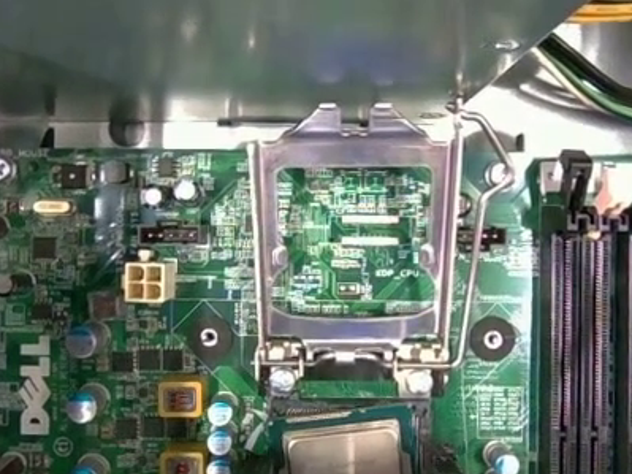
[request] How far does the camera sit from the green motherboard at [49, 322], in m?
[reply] 0.166 m.
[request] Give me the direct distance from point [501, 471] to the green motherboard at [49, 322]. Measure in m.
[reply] I get 0.124 m.
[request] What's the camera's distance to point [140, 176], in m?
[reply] I'd say 0.165 m.
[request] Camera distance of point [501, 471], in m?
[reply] I'd estimate 0.159 m.
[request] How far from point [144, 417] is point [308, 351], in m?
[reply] It's about 0.047 m.
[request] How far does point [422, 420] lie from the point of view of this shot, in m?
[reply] Looks like 0.161 m.
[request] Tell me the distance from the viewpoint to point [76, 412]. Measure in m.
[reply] Approximately 0.158 m.
